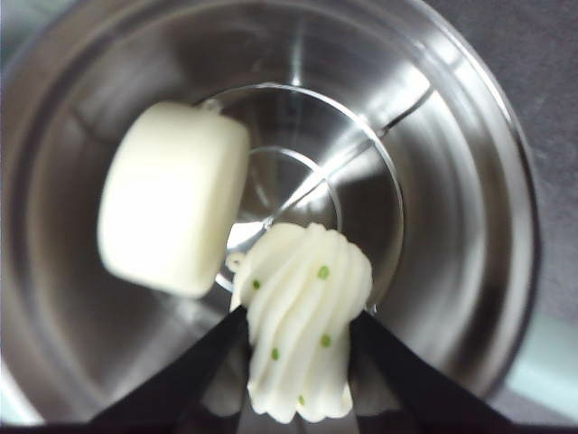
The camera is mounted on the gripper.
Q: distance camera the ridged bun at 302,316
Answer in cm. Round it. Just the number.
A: 10
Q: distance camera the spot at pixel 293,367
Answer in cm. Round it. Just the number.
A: 10
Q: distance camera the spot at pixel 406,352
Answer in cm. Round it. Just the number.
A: 9
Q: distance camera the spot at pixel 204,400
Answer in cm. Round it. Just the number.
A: 8
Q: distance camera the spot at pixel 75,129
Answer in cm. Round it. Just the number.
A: 13
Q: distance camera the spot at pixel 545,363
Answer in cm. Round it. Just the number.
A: 25
